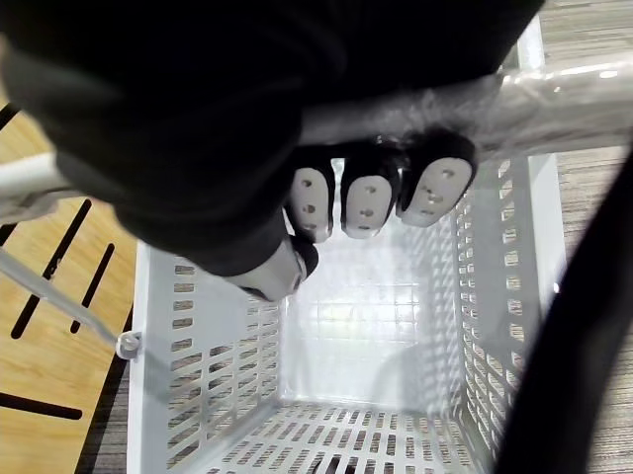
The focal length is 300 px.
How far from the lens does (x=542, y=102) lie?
0.198 ft

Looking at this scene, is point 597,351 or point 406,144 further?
point 597,351

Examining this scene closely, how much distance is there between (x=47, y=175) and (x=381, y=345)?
32.2 centimetres

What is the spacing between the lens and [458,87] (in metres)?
0.064

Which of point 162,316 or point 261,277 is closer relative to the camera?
point 261,277

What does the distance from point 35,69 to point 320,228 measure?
0.076 m

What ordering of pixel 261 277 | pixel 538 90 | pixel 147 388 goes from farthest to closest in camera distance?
pixel 147 388 > pixel 261 277 > pixel 538 90

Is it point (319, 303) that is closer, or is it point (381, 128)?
point (381, 128)

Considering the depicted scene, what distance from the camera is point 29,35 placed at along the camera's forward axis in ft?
0.122

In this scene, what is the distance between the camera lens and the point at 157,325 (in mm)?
223

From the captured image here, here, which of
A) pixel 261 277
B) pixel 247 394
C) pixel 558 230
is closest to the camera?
pixel 261 277

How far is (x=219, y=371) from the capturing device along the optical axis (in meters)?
0.271

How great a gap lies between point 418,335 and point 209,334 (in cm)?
21.8

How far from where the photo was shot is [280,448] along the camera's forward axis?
0.255m

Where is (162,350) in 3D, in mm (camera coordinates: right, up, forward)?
(-110, -77, 225)

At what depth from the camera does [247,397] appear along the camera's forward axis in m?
0.303

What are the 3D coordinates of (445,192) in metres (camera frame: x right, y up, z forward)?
(0.036, 0.015, 0.080)

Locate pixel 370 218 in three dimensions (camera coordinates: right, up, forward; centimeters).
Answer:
(2.0, 1.0, 9.6)

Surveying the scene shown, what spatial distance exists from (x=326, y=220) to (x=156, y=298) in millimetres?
174

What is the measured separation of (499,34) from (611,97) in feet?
0.086

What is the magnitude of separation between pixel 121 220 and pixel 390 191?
0.214ft

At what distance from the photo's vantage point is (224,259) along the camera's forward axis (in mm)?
73

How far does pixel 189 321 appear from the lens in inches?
9.57
